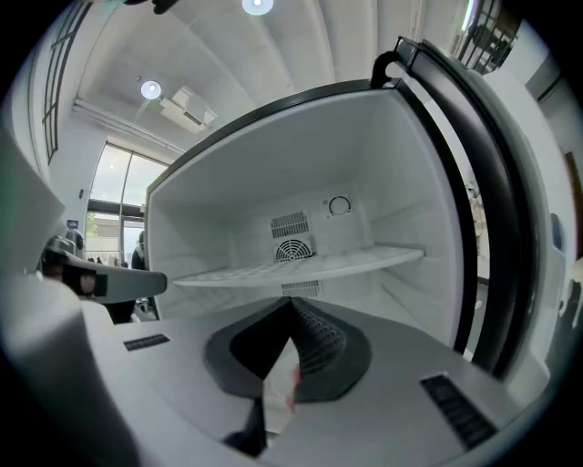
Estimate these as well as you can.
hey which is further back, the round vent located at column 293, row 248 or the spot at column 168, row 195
The round vent located at column 293, row 248.
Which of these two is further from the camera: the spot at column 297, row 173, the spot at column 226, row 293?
The spot at column 226, row 293.
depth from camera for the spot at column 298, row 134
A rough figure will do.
136 millimetres.
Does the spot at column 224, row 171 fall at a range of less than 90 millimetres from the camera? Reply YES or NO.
NO.
